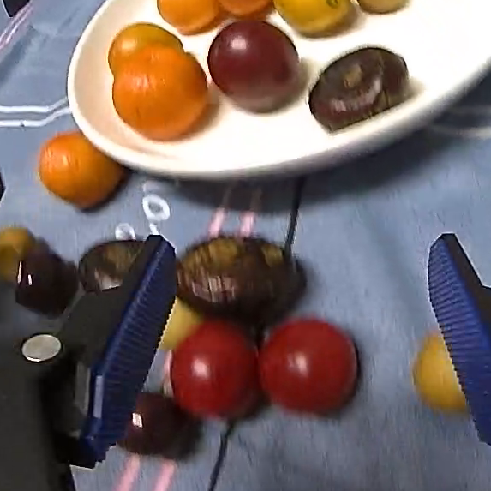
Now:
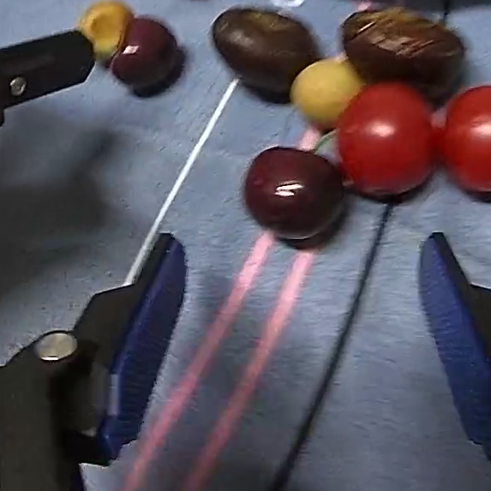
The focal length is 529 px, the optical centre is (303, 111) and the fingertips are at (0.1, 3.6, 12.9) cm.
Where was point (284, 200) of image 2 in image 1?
[135, 427]
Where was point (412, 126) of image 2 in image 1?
[232, 364]
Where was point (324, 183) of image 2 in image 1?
[169, 410]
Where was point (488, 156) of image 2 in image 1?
[303, 388]
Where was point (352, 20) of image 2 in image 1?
[182, 259]
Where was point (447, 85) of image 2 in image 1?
[276, 312]
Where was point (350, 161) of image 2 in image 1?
[181, 397]
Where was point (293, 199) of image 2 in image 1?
[142, 427]
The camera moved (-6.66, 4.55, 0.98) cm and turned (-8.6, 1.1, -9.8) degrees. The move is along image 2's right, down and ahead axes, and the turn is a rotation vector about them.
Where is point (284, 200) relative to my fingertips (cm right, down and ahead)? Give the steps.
Same point in image 1: (135, 427)
Lens distortion: too large to triangulate
Depth by eye: about 13.8 cm
Right of the camera = (x - centre x) * depth / focal length = (284 - 303) * 13.8 / 529 = -0.5 cm
Down from the camera = (y - centre y) * depth / focal length = (200 - 111) * 13.8 / 529 = 2.3 cm
From the fingertips = (right, down, depth) - fingertips = (-0.5, 2.3, 13.8) - (0.1, 3.6, 12.9) = (-0.6, -1.3, 0.9) cm
Between the fingers? maybe
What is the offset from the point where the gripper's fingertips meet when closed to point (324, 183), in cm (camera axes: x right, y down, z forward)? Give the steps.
Same point in image 1: (169, 410)
Lens distortion: too large to triangulate
Depth by eye: about 14.1 cm
Right of the camera = (x - centre x) * depth / focal length = (324 - 303) * 14.1 / 529 = 0.6 cm
Down from the camera = (y - centre y) * depth / focal length = (183 - 111) * 14.1 / 529 = 1.9 cm
From the fingertips = (right, down, depth) - fingertips = (0.6, 1.9, 14.1) - (0.1, 3.6, 12.9) = (0.5, -1.7, 1.2) cm
Between the fingers? no
